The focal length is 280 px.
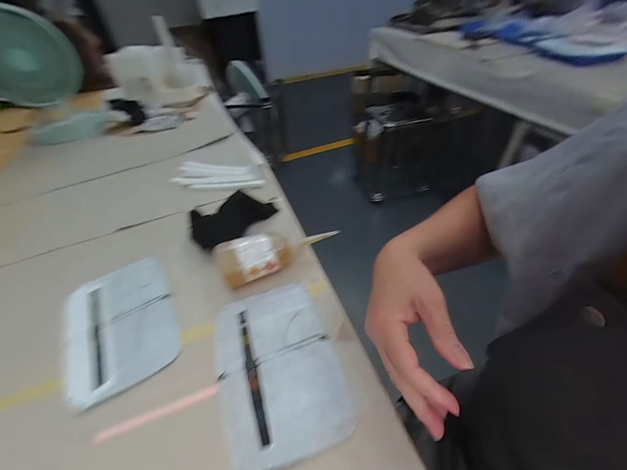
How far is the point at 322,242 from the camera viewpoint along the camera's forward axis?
5.776 feet

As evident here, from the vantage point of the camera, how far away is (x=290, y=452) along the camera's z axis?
0.266 meters

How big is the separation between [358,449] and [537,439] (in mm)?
143

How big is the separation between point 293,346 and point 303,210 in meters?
1.362

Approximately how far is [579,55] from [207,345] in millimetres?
1456

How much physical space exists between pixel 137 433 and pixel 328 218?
1.442 m

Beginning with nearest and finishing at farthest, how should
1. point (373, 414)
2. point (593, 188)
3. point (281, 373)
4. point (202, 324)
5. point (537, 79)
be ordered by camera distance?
point (593, 188)
point (373, 414)
point (281, 373)
point (202, 324)
point (537, 79)

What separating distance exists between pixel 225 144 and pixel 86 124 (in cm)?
42.5

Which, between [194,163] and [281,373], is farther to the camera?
[194,163]

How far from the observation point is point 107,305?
396 millimetres

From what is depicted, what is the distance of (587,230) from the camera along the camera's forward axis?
0.609 feet

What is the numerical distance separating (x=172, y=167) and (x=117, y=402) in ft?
1.568

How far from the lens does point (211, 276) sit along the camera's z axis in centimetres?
41.9

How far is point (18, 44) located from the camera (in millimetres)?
659

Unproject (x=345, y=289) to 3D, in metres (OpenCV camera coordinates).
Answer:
(0.223, 0.383, 1.939)

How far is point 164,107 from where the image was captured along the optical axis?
0.885 meters

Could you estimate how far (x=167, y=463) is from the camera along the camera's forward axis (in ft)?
0.886

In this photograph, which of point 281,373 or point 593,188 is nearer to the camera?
point 593,188

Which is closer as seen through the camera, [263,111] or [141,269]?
[141,269]

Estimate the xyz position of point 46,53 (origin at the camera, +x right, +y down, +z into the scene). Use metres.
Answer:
(-0.672, -0.455, 0.701)

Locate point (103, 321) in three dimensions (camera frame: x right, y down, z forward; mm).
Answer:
(-287, 118, 381)

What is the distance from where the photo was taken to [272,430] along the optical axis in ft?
0.922

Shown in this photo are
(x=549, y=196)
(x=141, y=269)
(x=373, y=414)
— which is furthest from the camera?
(x=141, y=269)
